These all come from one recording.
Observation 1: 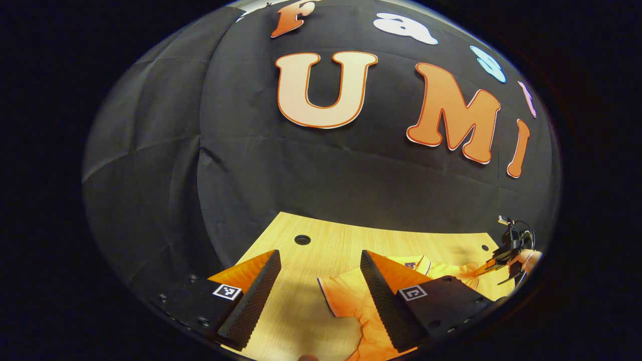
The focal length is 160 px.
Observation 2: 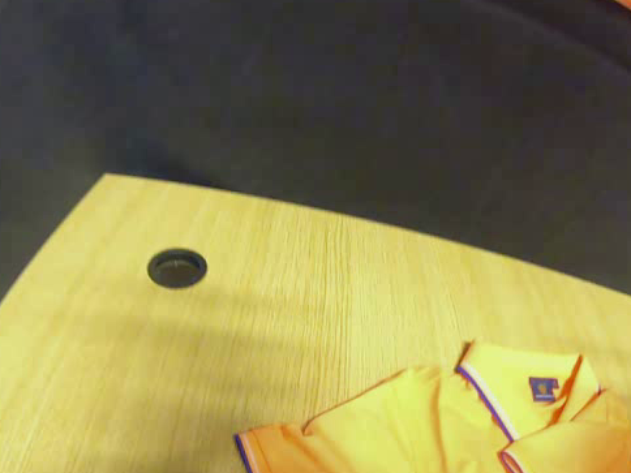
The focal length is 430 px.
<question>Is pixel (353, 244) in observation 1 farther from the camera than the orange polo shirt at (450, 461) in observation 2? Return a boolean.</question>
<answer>True</answer>
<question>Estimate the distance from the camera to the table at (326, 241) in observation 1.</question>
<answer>0.501 m.</answer>
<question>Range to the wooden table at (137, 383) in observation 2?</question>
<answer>0.266 m.</answer>
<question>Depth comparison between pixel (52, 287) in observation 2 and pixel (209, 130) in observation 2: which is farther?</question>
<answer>Pixel (209, 130) in observation 2.</answer>
